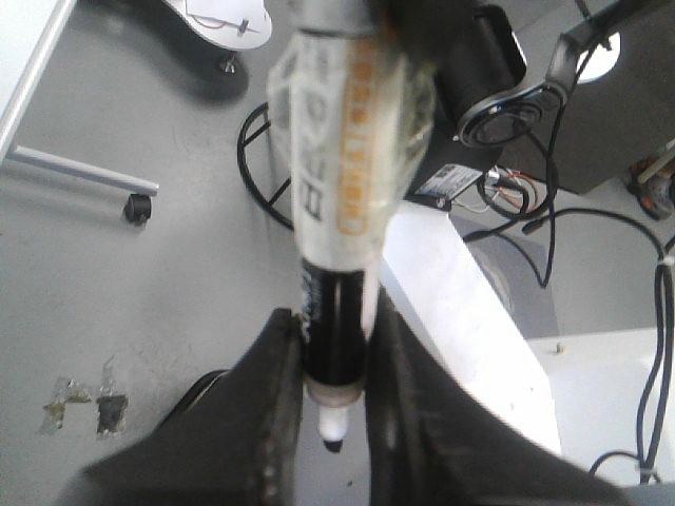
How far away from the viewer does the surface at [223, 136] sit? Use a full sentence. The range from the camera to the surface at [223, 136] is 138.6 cm.
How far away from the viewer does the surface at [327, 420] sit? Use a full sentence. The range from the camera to the surface at [327, 420] is 10.6 cm.
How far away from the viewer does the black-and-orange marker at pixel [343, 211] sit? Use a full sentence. The range from the camera to the black-and-orange marker at pixel [343, 211] is 8.3 cm.
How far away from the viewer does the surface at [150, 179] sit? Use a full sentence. The range from the camera to the surface at [150, 179] is 122.2 cm.
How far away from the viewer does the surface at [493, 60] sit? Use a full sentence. The range from the camera to the surface at [493, 60] is 36.7 cm.
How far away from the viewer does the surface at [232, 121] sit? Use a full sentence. The range from the camera to the surface at [232, 121] is 142.6 cm.
